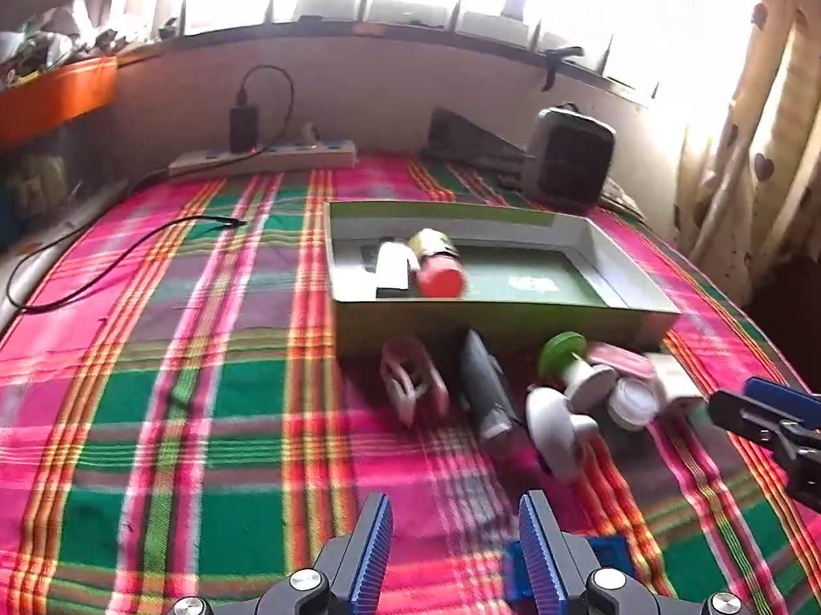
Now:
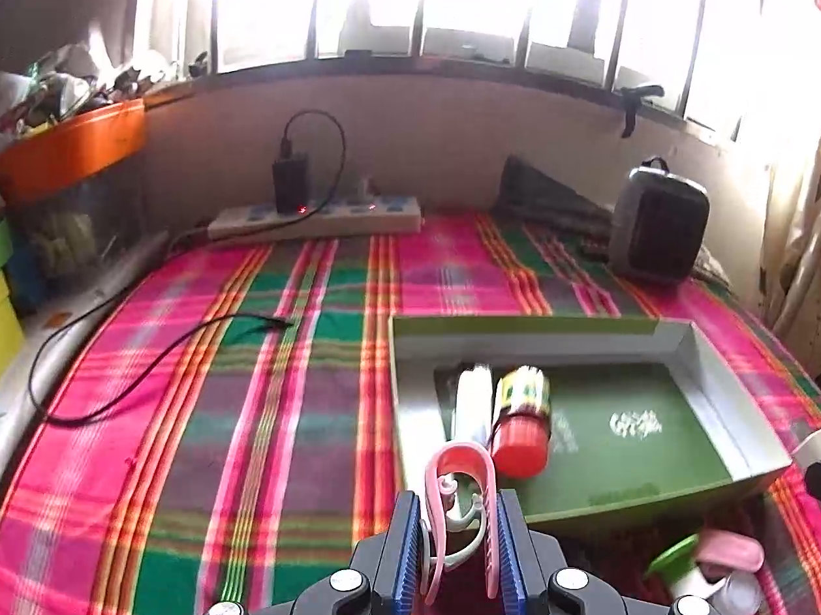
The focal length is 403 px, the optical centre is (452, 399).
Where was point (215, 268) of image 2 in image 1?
[176, 196]
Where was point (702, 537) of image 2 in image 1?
[590, 343]
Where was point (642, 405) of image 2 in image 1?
[541, 274]
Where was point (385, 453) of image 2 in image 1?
[319, 292]
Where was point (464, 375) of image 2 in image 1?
[385, 244]
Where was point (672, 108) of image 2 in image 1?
[592, 67]
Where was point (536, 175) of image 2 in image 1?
[461, 122]
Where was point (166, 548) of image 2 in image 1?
[131, 368]
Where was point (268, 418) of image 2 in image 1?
[223, 279]
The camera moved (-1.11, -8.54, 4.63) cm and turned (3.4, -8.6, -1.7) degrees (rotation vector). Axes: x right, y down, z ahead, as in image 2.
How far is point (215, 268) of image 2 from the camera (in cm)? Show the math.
Match in image 1: (176, 196)
Lens distortion: too large to triangulate
Estimated depth ≈ 35.2 cm
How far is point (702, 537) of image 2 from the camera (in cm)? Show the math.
Match in image 1: (590, 343)
Lens distortion: too large to triangulate
Estimated depth ≈ 16.8 cm
